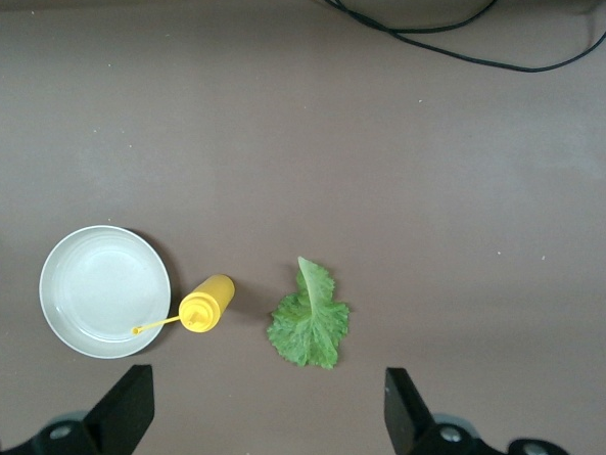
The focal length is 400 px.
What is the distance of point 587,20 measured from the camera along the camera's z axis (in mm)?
559

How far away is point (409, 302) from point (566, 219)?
256 mm

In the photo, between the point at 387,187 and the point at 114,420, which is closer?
the point at 114,420

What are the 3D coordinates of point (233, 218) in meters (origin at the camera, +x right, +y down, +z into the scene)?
(-0.103, -0.014, 0.588)

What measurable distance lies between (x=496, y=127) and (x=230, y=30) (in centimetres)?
40.9

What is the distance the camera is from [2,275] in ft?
1.985

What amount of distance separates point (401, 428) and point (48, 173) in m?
0.647

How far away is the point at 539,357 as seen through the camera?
1.910ft

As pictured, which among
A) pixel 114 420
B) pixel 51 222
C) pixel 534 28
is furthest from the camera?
pixel 51 222

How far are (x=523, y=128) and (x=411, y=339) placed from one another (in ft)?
1.140

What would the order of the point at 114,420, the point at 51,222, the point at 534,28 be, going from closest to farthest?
the point at 114,420 < the point at 534,28 < the point at 51,222

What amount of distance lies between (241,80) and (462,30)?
32.4 cm

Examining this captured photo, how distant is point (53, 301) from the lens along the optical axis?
0.586 metres

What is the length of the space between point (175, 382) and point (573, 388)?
1.968ft

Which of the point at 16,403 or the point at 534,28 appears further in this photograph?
the point at 16,403

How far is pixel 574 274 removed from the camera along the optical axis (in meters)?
0.575

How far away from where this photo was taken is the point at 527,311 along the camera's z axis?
22.83 inches

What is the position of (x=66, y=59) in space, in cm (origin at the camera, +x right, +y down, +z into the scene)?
(-35.3, -25.1, 58.5)

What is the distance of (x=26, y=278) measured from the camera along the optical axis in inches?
23.76

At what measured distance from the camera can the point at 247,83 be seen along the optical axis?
22.76 inches

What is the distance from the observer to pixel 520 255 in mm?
577

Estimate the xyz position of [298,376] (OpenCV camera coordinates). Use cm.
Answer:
(-0.6, 22.7, 59.6)

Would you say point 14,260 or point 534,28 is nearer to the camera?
point 534,28
